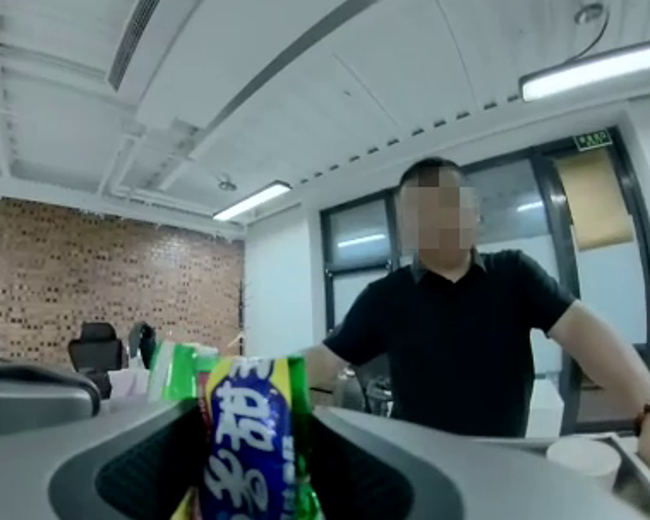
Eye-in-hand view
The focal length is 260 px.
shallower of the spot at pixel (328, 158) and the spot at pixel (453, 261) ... The spot at pixel (453, 261).
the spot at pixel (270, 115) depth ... 2.12 m.
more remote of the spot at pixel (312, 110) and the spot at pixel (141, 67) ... The spot at pixel (312, 110).
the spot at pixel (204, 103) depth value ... 1.45 m.
